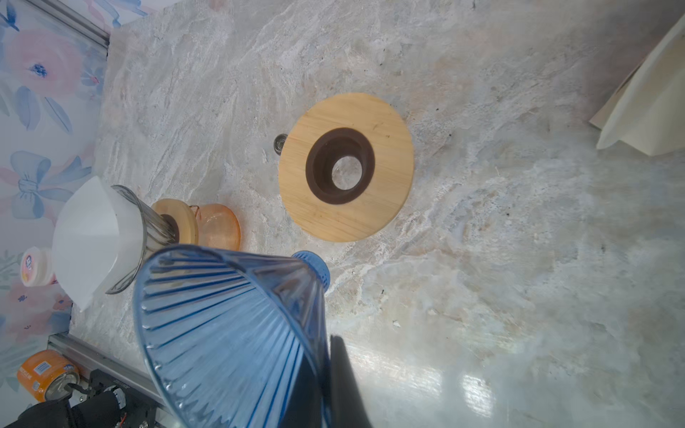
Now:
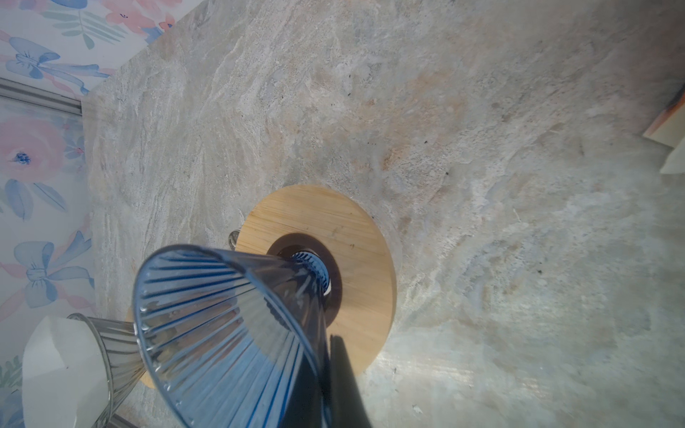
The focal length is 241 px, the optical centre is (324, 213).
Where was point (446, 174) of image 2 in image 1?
[449, 136]
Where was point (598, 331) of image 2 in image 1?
[542, 259]
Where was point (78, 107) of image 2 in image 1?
[105, 39]
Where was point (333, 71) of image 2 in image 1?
[370, 44]
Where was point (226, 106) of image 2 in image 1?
[267, 59]
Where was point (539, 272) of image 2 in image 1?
[507, 214]
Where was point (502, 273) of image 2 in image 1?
[480, 214]
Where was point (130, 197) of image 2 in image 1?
[148, 128]
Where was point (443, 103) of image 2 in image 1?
[455, 82]
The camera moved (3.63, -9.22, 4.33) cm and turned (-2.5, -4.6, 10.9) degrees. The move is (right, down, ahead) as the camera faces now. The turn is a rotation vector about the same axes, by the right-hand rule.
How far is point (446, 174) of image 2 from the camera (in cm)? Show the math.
Same point in image 1: (449, 136)
Lens distortion: small
Without the rotation = (449, 136) rotated by (2.5, 4.6, -10.9) degrees = (458, 95)
Disparity in y = 95 − 174 = -79 px
Pixels from centre = 95 − 213 = -118 px
Depth = (focal length × move down − pixels from centre × move ahead) ÷ disparity = (241 × (-9.22) − (-118) × 4.33) ÷ (-79) = (-2222.02 − (-510.94)) ÷ (-79) = -1711.08 ÷ (-79) = 21.7 cm
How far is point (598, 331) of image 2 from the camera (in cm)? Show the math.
Same point in image 1: (542, 259)
Lens distortion: small, but non-square pixels can throw off triangulation
Depth ≈ 17.8 cm
